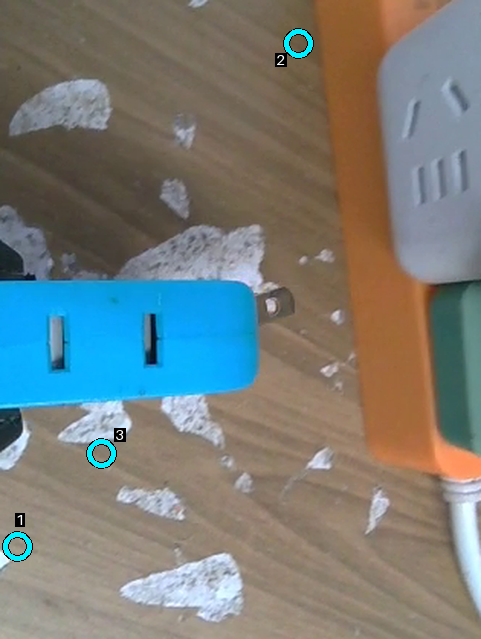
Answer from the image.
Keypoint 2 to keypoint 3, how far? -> 5.1 in
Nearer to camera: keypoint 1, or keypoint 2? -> keypoint 1
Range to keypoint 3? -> 5.9 in
